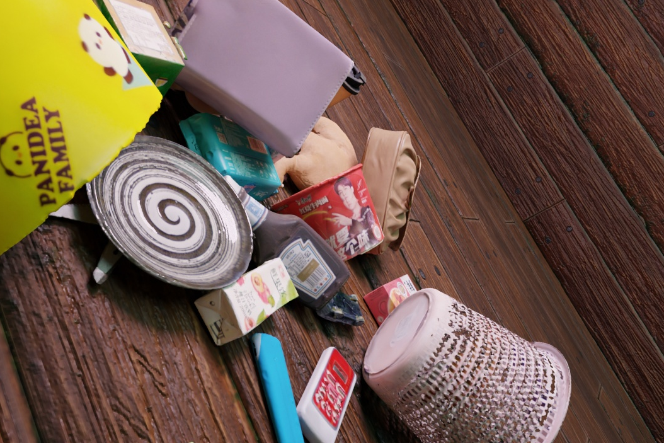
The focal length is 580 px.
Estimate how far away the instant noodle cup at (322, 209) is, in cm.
78.7
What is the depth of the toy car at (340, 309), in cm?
77.0
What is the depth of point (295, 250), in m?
0.67
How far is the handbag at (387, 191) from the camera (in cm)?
94.7
